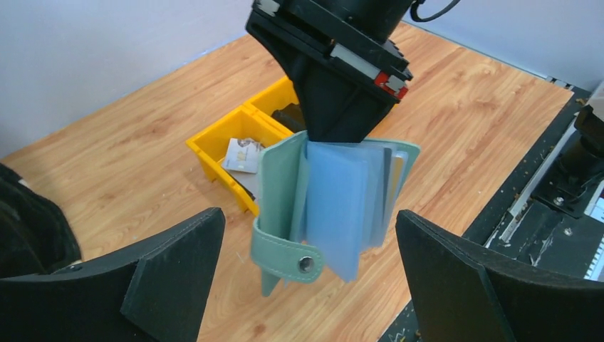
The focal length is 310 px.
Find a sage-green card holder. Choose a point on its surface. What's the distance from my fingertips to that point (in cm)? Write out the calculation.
Where the fingertips would meet: at (306, 212), depth ≈ 14.9 cm
Sage-green card holder: at (290, 260), depth ≈ 16.9 cm
Ahead = object depth − fingertip depth = 16.9 − 14.9 = 2.0 cm
Right of the fingertips ≈ -0.9 cm
Down from the fingertips ≈ 2.9 cm
Total distance = √(ahead² + right² + down²) = √(2.0² + (-0.9)² + 2.9²) = 3.6 cm
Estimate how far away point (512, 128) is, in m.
0.584
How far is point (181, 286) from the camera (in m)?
0.107
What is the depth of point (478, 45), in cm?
80.1
